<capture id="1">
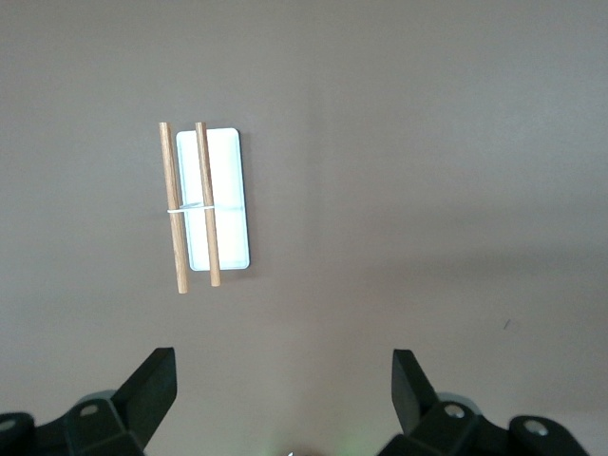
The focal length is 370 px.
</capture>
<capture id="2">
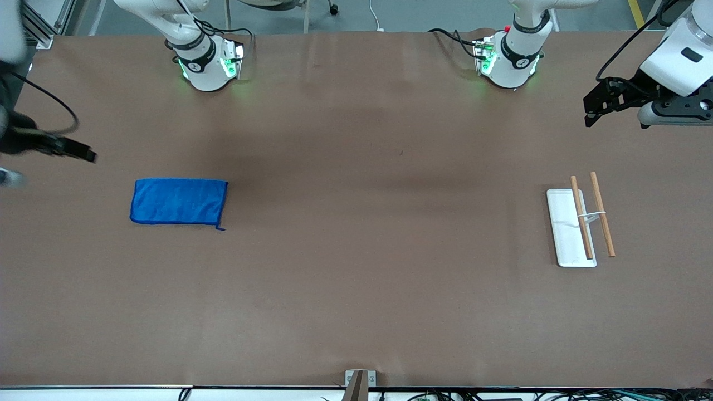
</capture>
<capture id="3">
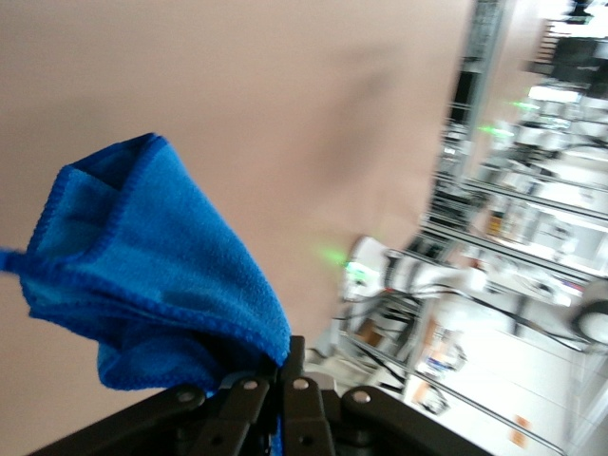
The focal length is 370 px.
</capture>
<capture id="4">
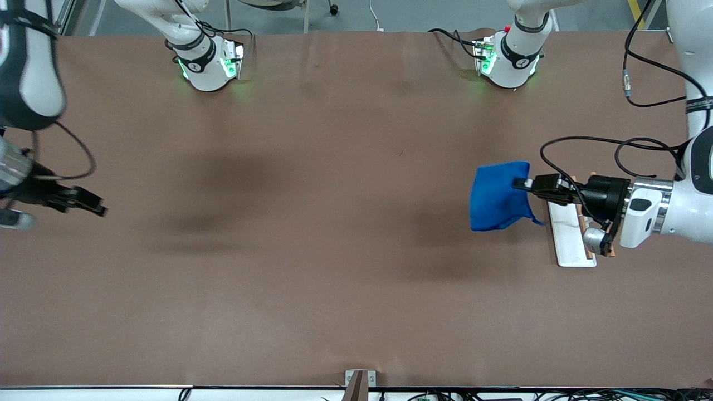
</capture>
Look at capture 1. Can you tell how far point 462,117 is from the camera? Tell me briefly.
59.9 cm.
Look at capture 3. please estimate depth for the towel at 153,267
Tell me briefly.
Maybe 12.8 cm.
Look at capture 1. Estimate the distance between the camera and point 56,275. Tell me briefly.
Estimated at 67.7 cm.
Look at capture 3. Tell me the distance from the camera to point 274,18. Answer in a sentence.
It's roughly 59.4 cm from the lens.
